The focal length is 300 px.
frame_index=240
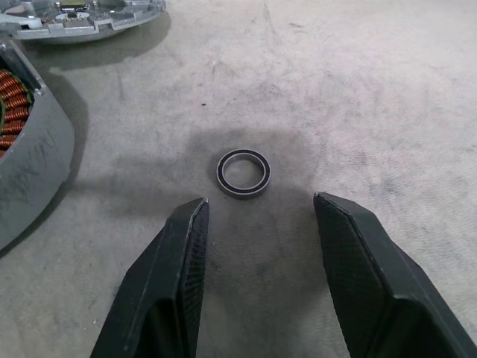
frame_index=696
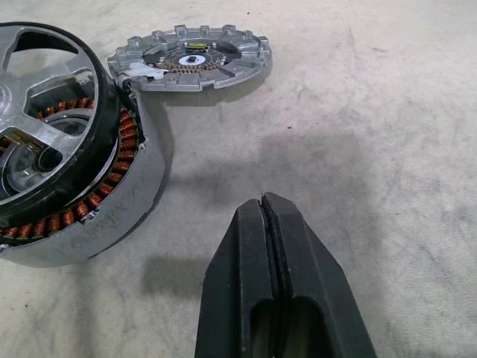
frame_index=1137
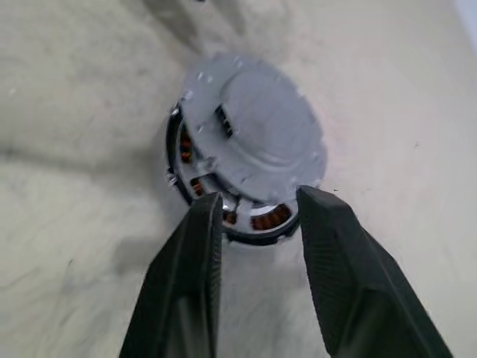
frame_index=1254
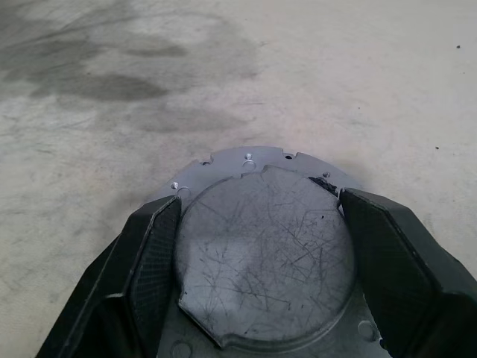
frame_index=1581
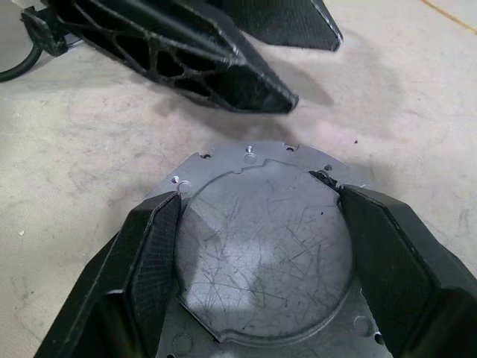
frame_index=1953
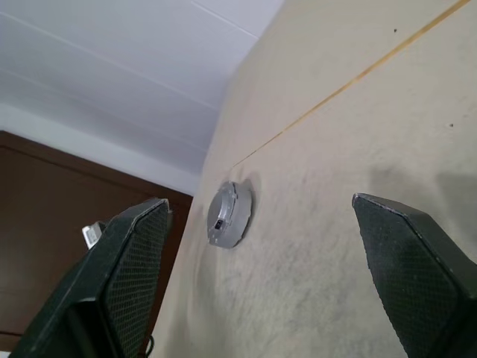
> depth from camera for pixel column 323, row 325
20.0 cm
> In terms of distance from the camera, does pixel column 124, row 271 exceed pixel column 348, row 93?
no
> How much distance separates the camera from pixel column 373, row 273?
9.1 cm
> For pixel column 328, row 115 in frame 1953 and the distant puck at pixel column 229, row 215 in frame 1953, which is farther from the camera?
the distant puck at pixel column 229, row 215 in frame 1953
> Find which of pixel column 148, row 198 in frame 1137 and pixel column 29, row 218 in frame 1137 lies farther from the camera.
pixel column 148, row 198 in frame 1137
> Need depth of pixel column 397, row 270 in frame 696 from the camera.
11.1 cm
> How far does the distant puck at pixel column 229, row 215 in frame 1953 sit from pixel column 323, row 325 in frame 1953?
19.9 cm
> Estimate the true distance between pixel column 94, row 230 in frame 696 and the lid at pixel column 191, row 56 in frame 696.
11.6 cm
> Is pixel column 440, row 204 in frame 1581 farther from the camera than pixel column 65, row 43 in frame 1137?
no
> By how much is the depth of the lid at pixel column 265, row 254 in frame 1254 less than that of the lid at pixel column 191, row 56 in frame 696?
8.6 cm
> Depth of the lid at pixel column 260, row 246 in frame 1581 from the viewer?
9.1 cm
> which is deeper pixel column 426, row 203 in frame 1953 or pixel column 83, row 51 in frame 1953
pixel column 83, row 51 in frame 1953
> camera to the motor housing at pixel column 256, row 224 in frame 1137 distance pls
14.2 cm
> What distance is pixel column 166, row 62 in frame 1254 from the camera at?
21.8 cm
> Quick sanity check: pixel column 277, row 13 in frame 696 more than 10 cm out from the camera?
yes
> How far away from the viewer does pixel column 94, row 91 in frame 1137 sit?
17.2 cm
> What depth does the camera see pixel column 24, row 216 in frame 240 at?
9.0 cm
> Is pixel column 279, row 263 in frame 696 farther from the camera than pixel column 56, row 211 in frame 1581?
no
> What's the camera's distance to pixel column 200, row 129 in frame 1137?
12.1 cm
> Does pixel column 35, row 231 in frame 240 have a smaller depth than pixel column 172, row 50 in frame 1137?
yes
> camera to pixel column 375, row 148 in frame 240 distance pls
12.1 cm
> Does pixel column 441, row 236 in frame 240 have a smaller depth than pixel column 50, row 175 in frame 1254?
yes
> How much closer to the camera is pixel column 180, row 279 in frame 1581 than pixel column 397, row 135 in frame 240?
3.8 cm
